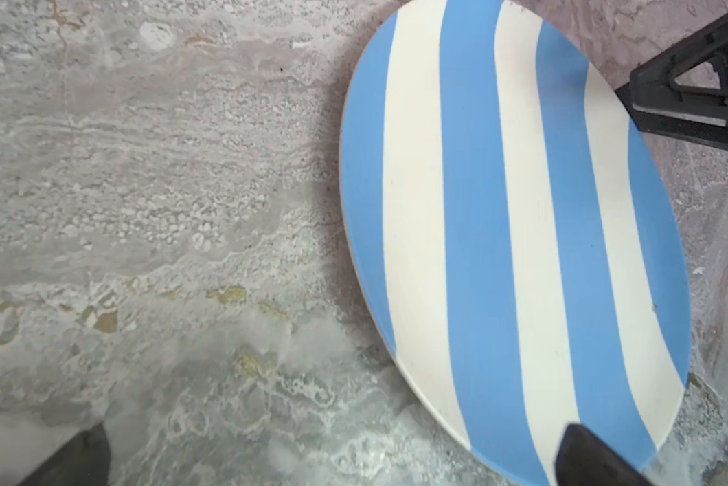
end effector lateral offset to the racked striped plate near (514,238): 0.076m right.
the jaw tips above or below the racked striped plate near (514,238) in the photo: Below.
